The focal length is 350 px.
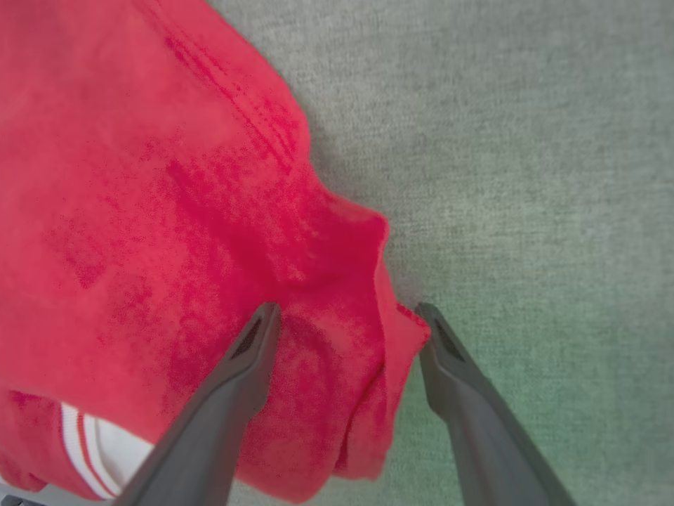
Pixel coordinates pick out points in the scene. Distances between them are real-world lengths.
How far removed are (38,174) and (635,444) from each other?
21.8cm

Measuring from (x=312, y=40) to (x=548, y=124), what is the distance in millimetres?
76

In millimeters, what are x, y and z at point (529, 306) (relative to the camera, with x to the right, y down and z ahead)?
(55, 15, 100)

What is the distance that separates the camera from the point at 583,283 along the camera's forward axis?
9.6cm

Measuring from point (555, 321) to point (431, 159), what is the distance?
5.9cm

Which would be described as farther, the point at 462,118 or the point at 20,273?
the point at 20,273

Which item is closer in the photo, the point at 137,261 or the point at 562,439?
the point at 562,439

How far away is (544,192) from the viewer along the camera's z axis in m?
0.098

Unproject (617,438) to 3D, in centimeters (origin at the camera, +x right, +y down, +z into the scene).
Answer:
(7.9, 5.3, 9.6)

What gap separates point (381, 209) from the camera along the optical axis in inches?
4.23

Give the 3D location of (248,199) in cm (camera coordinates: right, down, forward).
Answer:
(-2.9, -1.7, 11.4)

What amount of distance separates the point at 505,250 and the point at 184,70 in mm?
118

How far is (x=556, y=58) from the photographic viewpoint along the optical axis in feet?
0.311

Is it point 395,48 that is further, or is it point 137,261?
point 137,261

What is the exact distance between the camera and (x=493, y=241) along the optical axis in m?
0.101

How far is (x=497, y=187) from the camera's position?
3.96 inches

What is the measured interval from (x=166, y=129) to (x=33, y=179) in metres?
0.060

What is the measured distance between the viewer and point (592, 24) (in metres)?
0.092

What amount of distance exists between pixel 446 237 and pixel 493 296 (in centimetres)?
2.2

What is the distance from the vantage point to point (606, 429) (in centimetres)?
9.6

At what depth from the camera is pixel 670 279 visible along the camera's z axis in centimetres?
9.1
